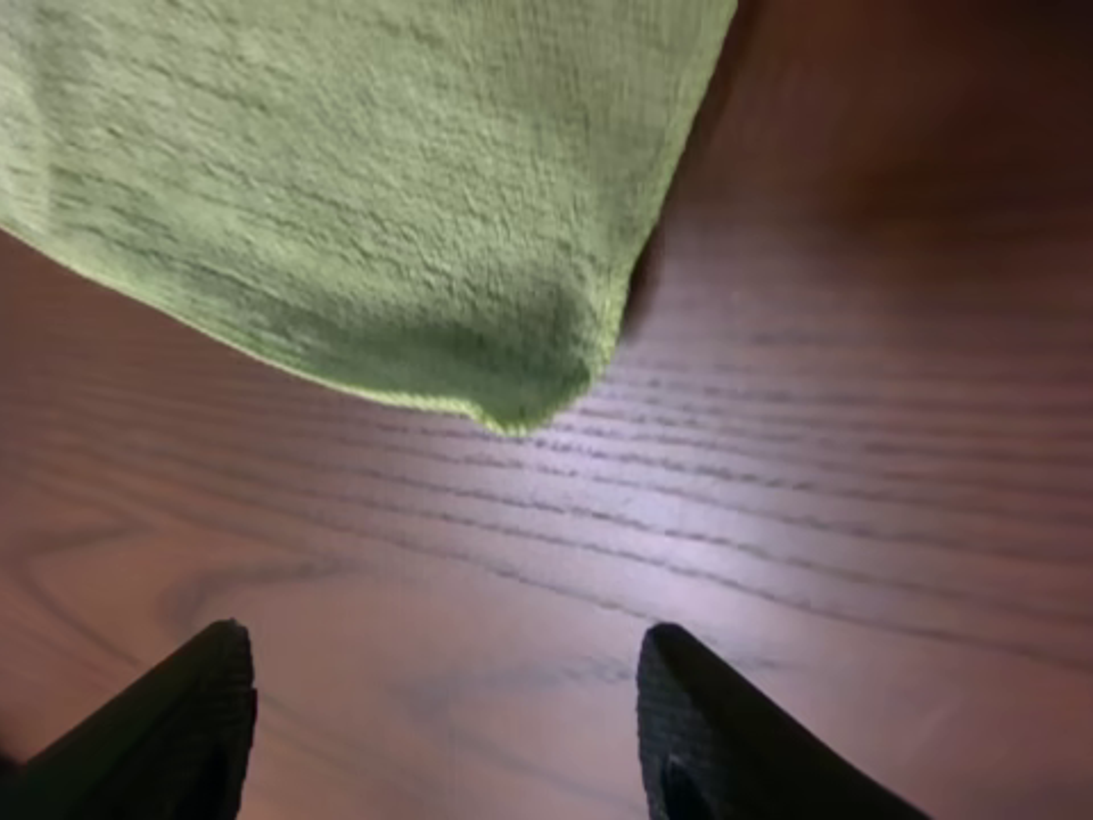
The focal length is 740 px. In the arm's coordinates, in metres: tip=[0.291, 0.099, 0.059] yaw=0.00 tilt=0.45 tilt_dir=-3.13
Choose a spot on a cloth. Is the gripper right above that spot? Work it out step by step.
Cloth: pixel (351, 174)
Going straight down, the gripper lands at: (593, 445)
Offset right in the image ~ -0.056 m
Offset up in the image ~ 0.051 m
Image right, in the arm's axes = (cos(yaw), sin(yaw)) = (cos(0.00), sin(0.00)) = (1.000, 0.000)
Image up, in the arm's axes = (-sin(yaw), cos(yaw)) = (0.000, 1.000)
Move = offset right * image right + offset up * image up = -0.056 * (1.000, 0.000) + 0.051 * (0.000, 1.000) = (-0.056, 0.051) m
Goal = tip + move = (0.291, 0.099) + (-0.056, 0.051) = (0.235, 0.150) m
Length of the move = sqrt((-0.056)**2 + 0.051**2) = 0.076 m
Lined up (within 0.02 m)? 0.076 >= 0.02, so no
